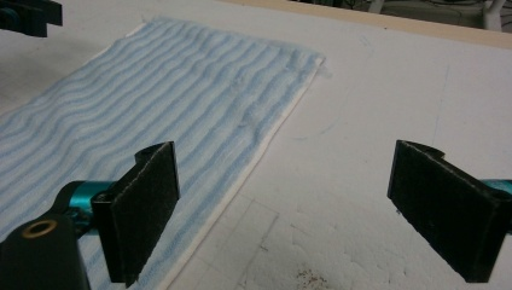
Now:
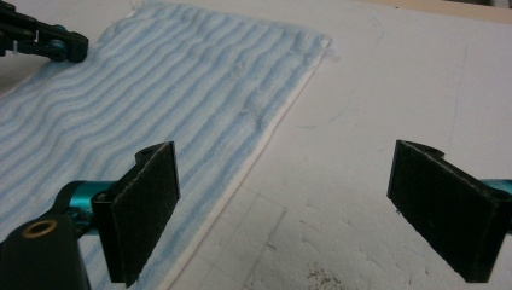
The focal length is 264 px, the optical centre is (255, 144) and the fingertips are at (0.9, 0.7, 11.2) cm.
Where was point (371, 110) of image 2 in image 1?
[359, 124]
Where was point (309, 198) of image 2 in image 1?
[300, 205]
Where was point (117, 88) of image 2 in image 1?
[124, 101]
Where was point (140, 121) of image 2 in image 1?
[146, 132]
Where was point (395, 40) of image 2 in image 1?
[383, 59]
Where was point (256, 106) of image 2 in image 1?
[253, 119]
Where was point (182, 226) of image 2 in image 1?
[183, 229]
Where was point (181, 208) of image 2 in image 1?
[182, 212]
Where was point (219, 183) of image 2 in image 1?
[218, 189]
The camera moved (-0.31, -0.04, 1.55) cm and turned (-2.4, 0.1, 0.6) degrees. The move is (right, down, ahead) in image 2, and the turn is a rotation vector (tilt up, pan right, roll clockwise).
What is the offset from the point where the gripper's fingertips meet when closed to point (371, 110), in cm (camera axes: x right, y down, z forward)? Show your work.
Same point in image 1: (359, 124)
Lens distortion: small
With the camera's turn undone = (359, 124) rotated by (2.4, -0.1, -0.6) degrees = (359, 112)
Parallax in x = 359 - 371 = -12 px
Pixels from centre = 359 - 255 = 104 px
Depth = (focal length * move right - pixels from centre * move ahead) / parallax = (264 * (-0.31) - 104 * 1.55) / (-12) = (-81.84 - 161.2) / (-12) = -243.04 / (-12) = 20.3 cm
Right of the camera = (x - centre x) * depth / focal length = (371 - 255) * 20.3 / 264 = 8.9 cm
Down from the camera = (y - centre y) * depth / focal length = (110 - 144) * 20.3 / 264 = -2.6 cm
From the fingertips = (right, down, depth) - fingertips = (8.9, -2.6, 20.3) - (0.9, 0.7, 11.2) = (8.0, -3.3, 9.1) cm
Between the fingers? no
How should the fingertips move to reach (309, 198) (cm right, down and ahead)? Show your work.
Same point in image 1: (300, 205)
Lens distortion: small
With the camera's turn undone = (300, 205) rotated by (2.4, -0.1, -0.6) degrees = (300, 193)
Parallax in x = 300 - 309 = -9 px, too small to triangulate
Depth ≈ 16.0 cm
Right of the camera = (x - centre x) * depth / focal length = (309 - 255) * 16.0 / 264 = 3.3 cm
Down from the camera = (y - centre y) * depth / focal length = (198 - 144) * 16.0 / 264 = 3.3 cm
From the fingertips = (right, down, depth) - fingertips = (3.3, 3.3, 16.0) - (0.9, 0.7, 11.2) = (2.4, 2.6, 4.8) cm
Between the fingers? no
